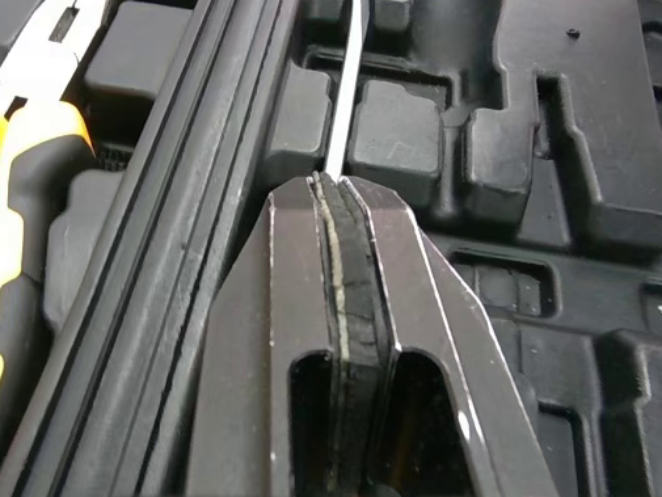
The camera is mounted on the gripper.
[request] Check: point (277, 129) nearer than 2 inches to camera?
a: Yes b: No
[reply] b
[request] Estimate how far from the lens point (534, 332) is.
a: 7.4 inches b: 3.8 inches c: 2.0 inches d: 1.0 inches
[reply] b
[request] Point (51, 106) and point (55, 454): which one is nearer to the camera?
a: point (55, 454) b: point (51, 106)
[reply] a
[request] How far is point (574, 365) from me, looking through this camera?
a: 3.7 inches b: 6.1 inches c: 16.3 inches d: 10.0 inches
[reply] a
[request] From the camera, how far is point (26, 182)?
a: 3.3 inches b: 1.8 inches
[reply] a
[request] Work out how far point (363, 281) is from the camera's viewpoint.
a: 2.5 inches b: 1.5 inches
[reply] a
